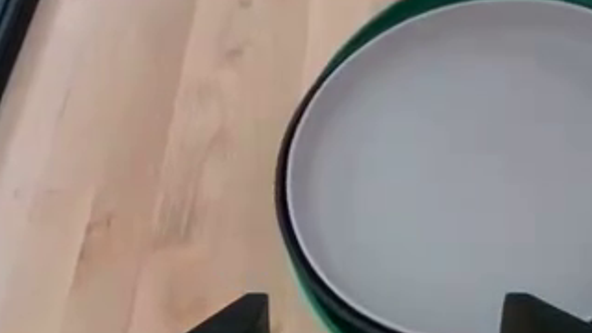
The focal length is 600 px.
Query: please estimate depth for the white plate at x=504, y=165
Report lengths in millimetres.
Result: 287 mm.
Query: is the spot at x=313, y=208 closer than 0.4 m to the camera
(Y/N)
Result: Y.
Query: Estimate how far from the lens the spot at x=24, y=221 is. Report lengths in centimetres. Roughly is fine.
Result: 42 cm.
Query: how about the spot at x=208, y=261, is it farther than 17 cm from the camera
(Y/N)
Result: Y.
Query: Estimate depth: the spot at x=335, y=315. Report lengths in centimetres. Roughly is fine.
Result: 26 cm.
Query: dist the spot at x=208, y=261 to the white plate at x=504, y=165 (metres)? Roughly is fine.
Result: 0.18 m.
